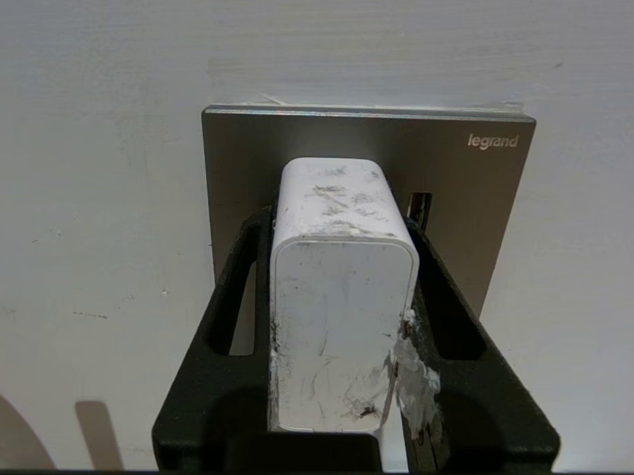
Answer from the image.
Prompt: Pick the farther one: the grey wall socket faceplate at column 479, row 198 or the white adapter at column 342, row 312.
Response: grey wall socket faceplate

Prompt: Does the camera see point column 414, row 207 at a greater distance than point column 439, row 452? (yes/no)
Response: Yes

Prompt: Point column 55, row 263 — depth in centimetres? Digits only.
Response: 14.7

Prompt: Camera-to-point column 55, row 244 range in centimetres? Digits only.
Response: 14.4

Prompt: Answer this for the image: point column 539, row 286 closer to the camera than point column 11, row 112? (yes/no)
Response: No

